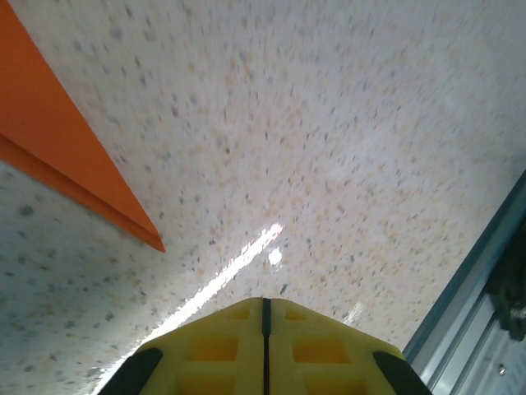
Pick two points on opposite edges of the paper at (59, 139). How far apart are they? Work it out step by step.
Actual size ≈ 2.6 cm
Endpoints: (17, 168), (86, 122)
Size in the image = √((86 − 17)² + (168 − 122)²) = 83 px
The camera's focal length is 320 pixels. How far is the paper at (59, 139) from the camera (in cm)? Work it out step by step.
Depth = focal length × actual size ÷ size in the image = 320 × 2.6 ÷ 83 = 10.0 cm
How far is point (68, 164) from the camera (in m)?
0.109
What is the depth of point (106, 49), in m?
0.117
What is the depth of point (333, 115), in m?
0.175
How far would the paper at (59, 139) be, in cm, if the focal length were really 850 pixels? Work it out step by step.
Depth = focal length × actual size ÷ size in the image = 850 × 2.6 ÷ 83 = 26.6 cm
